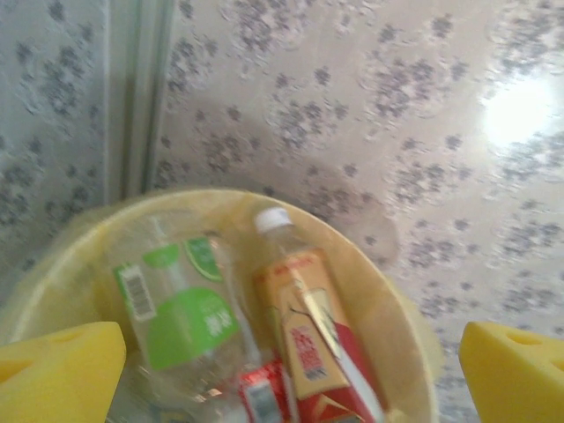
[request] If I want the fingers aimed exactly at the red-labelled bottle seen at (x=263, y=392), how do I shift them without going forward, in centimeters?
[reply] 2.0 centimeters left, 16.5 centimeters down
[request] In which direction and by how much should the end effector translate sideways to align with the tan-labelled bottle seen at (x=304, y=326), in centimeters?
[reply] 1.0 centimeters right
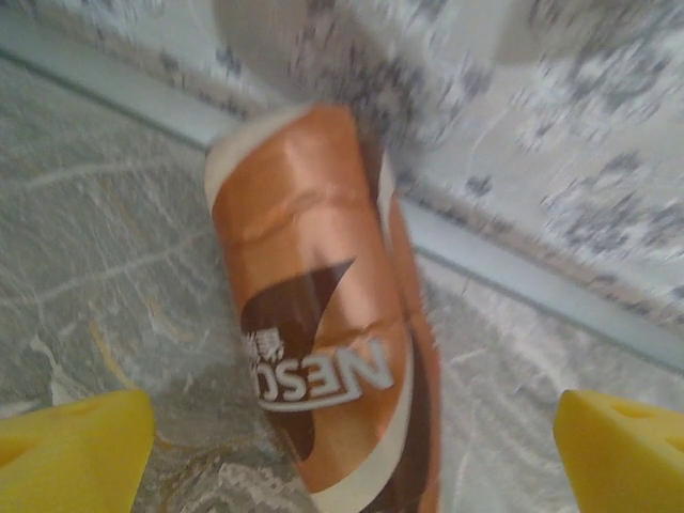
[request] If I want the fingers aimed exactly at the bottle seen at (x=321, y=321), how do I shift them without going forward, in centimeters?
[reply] 0.8 centimeters left, 1.3 centimeters up
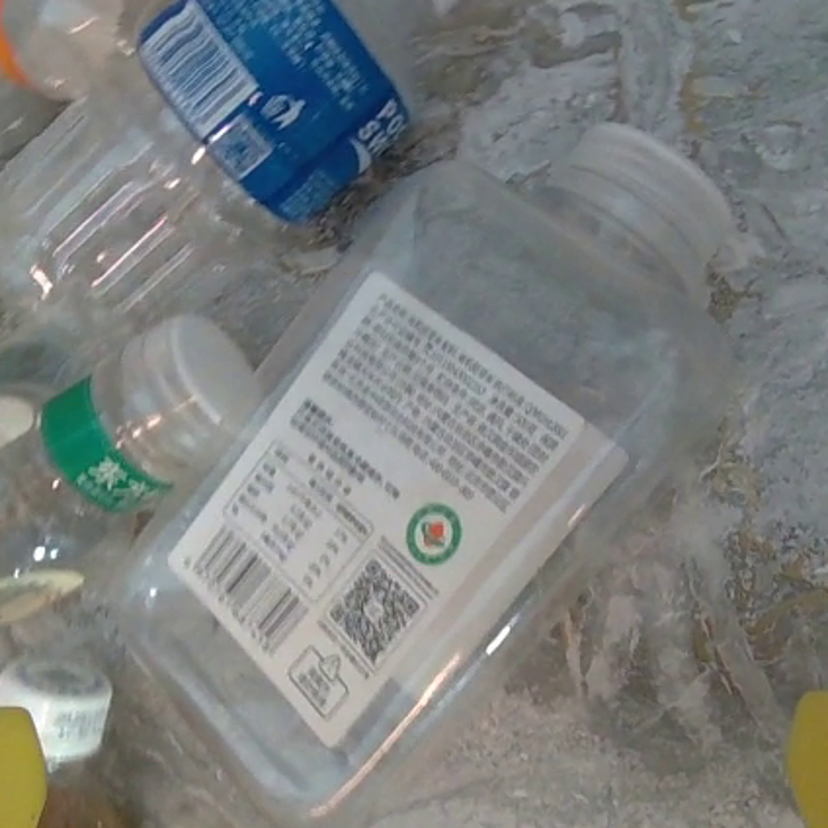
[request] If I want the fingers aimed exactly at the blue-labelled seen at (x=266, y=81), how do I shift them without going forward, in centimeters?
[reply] 3.5 centimeters left, 7.4 centimeters up
